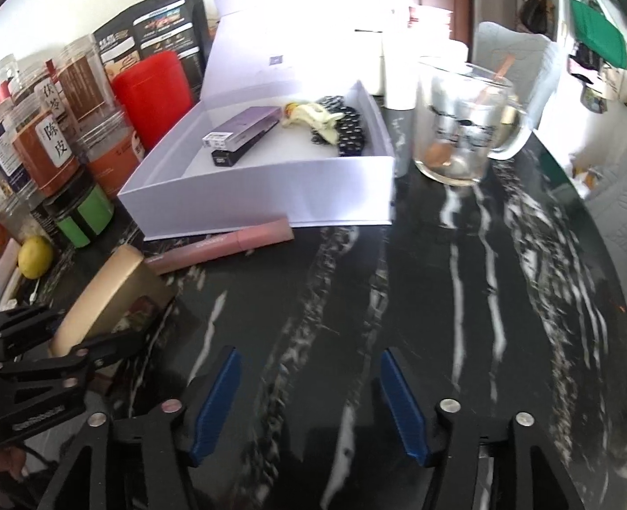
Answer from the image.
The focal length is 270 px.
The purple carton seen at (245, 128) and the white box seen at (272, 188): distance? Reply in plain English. Estimated: 0.125 m.
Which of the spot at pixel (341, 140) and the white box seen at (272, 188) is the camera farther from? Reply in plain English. The spot at pixel (341, 140), it's more distant.
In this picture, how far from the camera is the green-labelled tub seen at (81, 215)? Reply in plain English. 0.214 m or so.
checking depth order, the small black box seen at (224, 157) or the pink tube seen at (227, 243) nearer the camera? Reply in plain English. The closer one is the pink tube.
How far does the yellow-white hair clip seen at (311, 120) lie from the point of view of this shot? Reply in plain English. Its depth is about 0.273 m.
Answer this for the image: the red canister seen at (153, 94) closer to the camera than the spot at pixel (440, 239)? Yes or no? no
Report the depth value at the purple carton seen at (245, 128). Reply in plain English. Roughly 0.260 m from the viewpoint.
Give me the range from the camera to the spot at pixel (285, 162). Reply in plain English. The spot at pixel (285, 162) sits about 0.165 m away.
